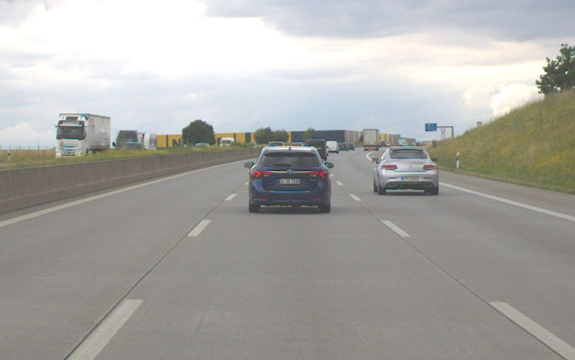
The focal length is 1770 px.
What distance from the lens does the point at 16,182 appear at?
124 ft

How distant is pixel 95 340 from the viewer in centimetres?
1342

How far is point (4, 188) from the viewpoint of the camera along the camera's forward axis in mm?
36228

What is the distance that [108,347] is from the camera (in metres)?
13.0

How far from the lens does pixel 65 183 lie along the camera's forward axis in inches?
1787

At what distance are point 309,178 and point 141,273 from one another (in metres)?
16.1

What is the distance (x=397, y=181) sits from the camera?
5090 cm

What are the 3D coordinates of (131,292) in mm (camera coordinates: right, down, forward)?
(-1558, 1117, 17747)

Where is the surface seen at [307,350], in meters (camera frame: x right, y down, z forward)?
(0.15, 1.22, 12.78)

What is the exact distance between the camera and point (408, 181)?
50.1 m

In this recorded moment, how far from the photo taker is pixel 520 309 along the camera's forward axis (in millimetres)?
15972

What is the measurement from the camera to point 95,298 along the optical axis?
1692cm

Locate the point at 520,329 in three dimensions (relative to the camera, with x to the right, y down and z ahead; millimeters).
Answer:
(1902, 1208, 14432)

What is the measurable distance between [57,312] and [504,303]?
4.16 meters
